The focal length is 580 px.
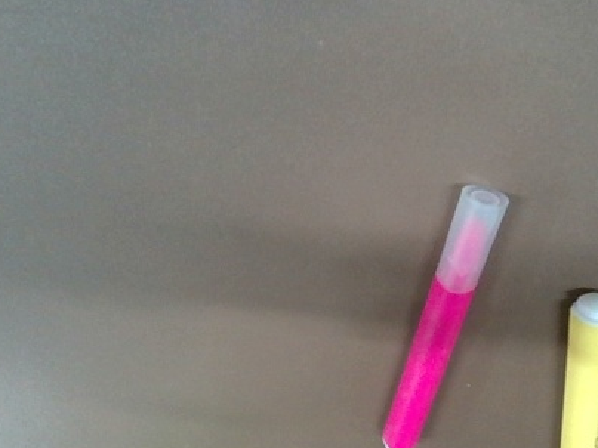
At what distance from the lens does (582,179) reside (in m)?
0.18

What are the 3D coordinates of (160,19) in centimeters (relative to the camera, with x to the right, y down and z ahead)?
(-4.5, -6.6, 19.7)

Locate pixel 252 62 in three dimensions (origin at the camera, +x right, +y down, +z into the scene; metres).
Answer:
(-0.015, -0.052, 0.195)

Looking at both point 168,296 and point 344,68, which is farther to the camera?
point 168,296

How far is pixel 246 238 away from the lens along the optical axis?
0.753ft

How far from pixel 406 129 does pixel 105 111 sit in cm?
11.1

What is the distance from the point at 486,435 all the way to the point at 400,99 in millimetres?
154

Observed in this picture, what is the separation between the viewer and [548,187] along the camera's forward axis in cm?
18.4

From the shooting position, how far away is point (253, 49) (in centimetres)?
19.3

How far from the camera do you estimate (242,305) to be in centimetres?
24.7

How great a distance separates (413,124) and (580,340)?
97mm

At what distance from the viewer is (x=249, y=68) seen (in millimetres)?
196

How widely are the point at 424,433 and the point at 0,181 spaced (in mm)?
215

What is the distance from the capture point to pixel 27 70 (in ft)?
0.73

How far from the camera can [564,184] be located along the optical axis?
0.18 m

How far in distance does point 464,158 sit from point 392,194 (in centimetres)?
2.8

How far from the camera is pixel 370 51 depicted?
0.18 metres

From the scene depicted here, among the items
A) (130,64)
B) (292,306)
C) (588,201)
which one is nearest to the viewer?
(588,201)

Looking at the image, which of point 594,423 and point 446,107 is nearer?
point 446,107

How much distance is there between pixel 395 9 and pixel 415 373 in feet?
0.44

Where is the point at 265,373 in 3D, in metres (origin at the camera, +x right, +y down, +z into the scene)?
(-0.015, 0.070, 0.263)

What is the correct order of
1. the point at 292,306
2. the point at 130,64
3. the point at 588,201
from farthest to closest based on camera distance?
the point at 292,306
the point at 130,64
the point at 588,201
